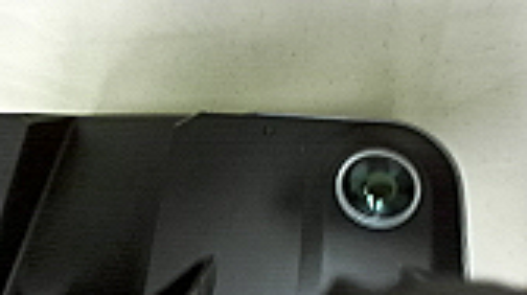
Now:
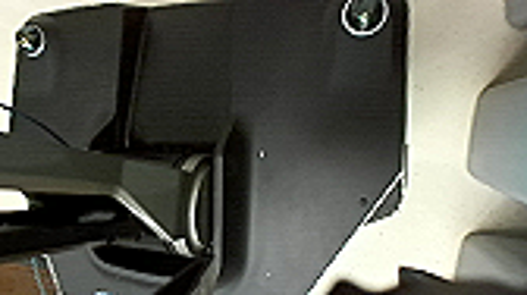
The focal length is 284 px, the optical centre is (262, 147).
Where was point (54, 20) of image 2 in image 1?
out of view
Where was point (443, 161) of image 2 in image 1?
out of view
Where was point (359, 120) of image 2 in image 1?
out of view
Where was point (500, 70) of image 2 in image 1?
out of view
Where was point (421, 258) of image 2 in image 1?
out of view
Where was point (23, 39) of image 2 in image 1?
out of view
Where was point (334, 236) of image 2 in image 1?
out of view
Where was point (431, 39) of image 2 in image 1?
[469, 164]
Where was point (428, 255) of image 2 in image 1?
out of view
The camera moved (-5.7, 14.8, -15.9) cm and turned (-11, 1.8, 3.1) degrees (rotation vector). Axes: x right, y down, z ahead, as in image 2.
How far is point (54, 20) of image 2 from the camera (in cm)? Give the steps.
Same point in image 1: out of view, so can't triangulate
Depth by eye ≈ 48.0 cm
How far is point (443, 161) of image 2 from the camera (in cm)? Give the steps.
Same point in image 1: out of view, so can't triangulate
Depth by eye ≈ 58.1 cm
